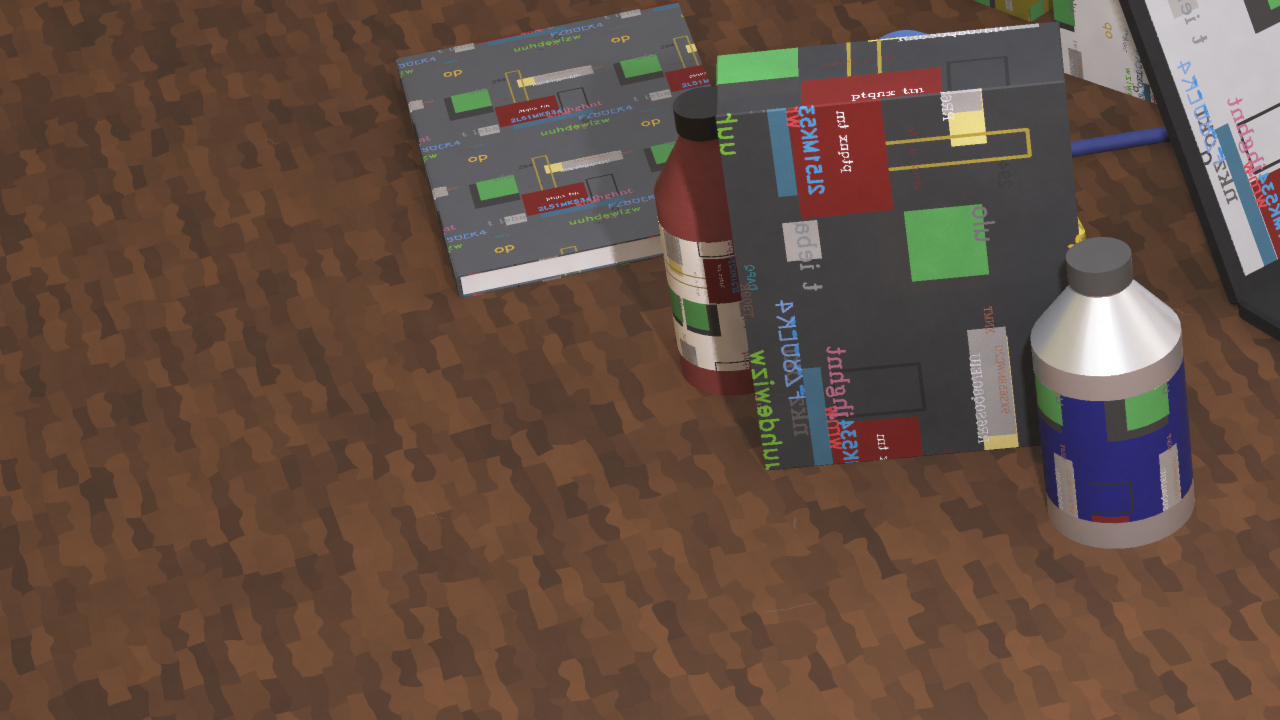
I need to know which is nearer the camera, the book @ 551,144 or pixel 1167,312. Answer in a sentence.
Of the book @ 551,144 and pixel 1167,312, the camera is closer to pixel 1167,312.
Looking at this photo, what's the depth of the bottle @ 1112,405? Answer in a sentence.
The bottle @ 1112,405 lies at roughly 2.12 metres from the camera.
Find the depth of the box @ 897,237. Answer in a sentence.
The distance from the camera to the box @ 897,237 is 2.18 metres.
Tell me the distance between the bottle @ 1112,405 and the book @ 551,144. Answer in a sentence.
The book @ 551,144 lies at a distance from the bottle @ 1112,405 of about 0.49 metres.
Let me check the distance from pixel 757,91 to the box @ 897,237. Answer in a sentence.
The box @ 897,237 lies at a distance from pixel 757,91 of about 0.10 metres.
